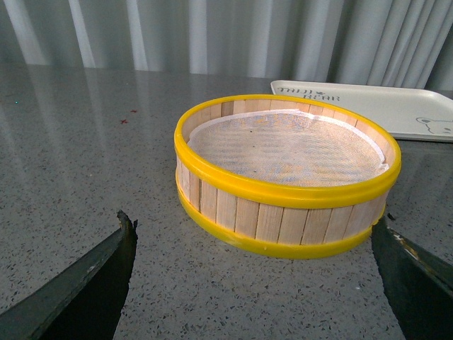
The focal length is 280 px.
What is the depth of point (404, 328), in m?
0.085
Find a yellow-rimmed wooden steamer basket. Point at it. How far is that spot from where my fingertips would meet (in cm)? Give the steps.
Where the fingertips would meet: at (250, 233), depth: about 10.2 cm
Yellow-rimmed wooden steamer basket: at (260, 216), depth: about 21.1 cm
Forward = object depth - fingertip depth = 21.1 - 10.2 = 10.9 cm
Right of the fingertips: about 1.7 cm
Down from the fingertips: about 1.0 cm
Total distance = sqrt(forward^2 + right^2 + down^2) = sqrt(10.9^2 + 1.7^2 + 1.0^2) = 11.1 cm
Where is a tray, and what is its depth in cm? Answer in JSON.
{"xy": [419, 115], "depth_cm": 54.7}
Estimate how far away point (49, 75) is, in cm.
66.6
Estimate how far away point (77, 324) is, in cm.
6.7
